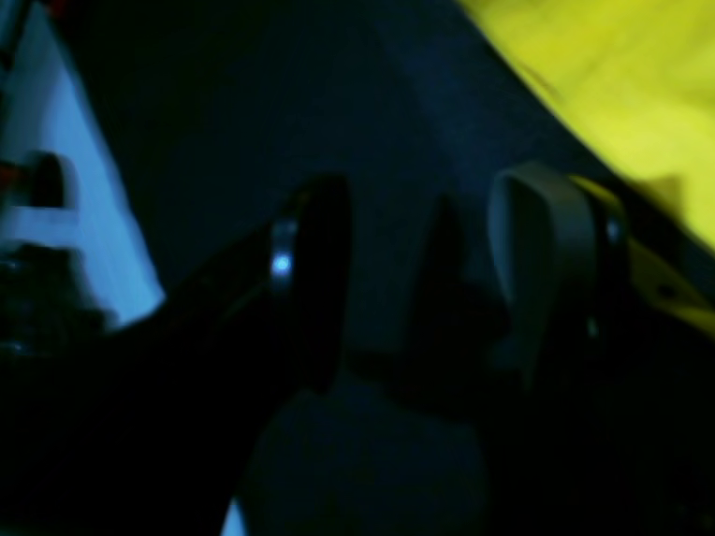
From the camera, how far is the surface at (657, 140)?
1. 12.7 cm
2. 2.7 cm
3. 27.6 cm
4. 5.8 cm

1. 12.7 cm

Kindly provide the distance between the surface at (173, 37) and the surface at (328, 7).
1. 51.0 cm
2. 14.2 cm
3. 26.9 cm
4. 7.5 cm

2. 14.2 cm

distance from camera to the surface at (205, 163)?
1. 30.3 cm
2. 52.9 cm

1. 30.3 cm

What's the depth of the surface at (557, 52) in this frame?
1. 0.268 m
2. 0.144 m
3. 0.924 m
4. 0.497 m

2. 0.144 m

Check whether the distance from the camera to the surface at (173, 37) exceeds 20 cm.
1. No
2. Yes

2. Yes

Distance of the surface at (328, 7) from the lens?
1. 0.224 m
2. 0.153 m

1. 0.224 m

